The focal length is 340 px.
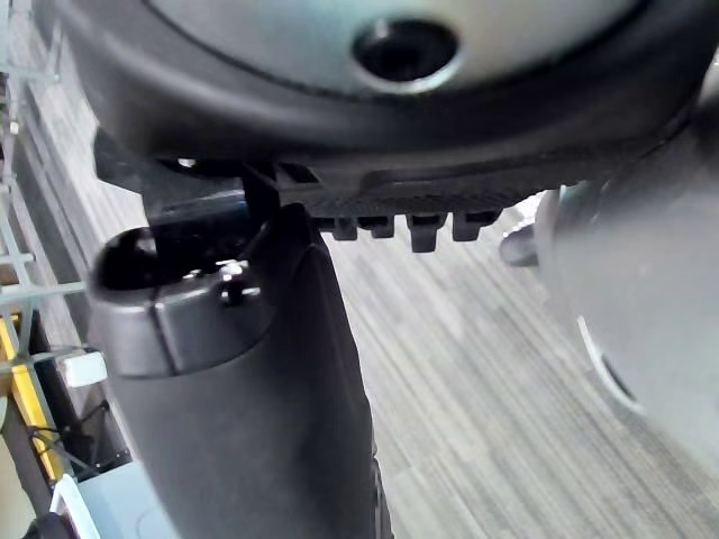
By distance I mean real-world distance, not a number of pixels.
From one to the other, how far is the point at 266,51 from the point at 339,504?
8.6 centimetres

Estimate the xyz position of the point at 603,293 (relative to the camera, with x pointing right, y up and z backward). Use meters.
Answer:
(0.072, -0.005, -0.102)

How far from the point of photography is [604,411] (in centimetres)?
60.7

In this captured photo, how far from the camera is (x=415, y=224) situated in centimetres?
11.1

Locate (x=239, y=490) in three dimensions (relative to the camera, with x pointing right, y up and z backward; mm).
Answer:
(-23, -40, -62)

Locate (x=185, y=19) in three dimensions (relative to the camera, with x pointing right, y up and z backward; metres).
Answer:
(-0.022, 0.032, -0.042)

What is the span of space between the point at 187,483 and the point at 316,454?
0.079 ft

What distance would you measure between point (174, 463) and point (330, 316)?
1.49 inches

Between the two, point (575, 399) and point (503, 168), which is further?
point (575, 399)

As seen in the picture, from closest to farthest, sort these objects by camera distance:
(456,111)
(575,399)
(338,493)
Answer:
(456,111), (338,493), (575,399)

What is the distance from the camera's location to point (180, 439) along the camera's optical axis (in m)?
0.057

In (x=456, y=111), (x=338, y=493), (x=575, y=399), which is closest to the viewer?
(x=456, y=111)

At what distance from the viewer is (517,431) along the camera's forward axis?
2.340ft

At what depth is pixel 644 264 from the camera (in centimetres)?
8.5

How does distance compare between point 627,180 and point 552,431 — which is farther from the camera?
point 552,431

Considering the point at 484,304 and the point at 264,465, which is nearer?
the point at 264,465

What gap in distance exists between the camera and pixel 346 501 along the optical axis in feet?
0.254

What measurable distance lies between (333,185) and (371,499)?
0.260ft

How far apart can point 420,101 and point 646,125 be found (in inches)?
1.26

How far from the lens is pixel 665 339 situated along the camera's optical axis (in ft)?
0.277

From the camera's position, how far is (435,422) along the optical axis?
832 mm

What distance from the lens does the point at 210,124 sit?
4.8cm

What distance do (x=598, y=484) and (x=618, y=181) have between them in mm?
795
